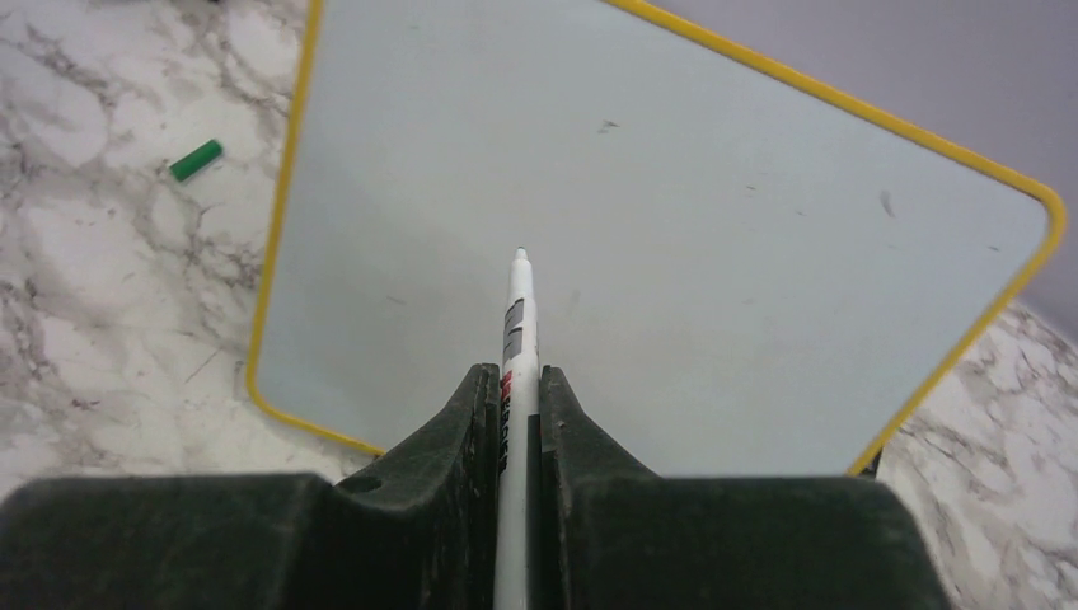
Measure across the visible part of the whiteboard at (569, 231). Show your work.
Physical size ≈ 36.0 cm
Opposite edges: (279, 205), (1027, 274)
Size in the image = √((1027 − 279)² + (274 − 205)²) = 751 px
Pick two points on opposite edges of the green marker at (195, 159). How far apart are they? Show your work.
Physical size ≈ 3.9 cm
Opposite edges: (173, 175), (218, 145)
Size in the image = √((218 − 173)² + (175 − 145)²) = 54 px
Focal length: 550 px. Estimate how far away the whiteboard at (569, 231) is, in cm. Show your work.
Distance = focal length × physical size / size in the image = 550 × 36.0 / 751 = 26.4 cm
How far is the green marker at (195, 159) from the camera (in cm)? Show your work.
Distance = focal length × physical size / size in the image = 550 × 3.9 / 54 = 39.7 cm
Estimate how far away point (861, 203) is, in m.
0.248
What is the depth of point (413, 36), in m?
0.232
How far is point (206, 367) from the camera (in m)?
0.358
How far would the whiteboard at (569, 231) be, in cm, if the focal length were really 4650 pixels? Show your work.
Distance = focal length × physical size / size in the image = 4650 × 36.0 / 751 = 222.9 cm
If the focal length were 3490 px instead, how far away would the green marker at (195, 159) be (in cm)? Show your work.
Distance = focal length × physical size / size in the image = 3490 × 3.9 / 54 = 252.1 cm
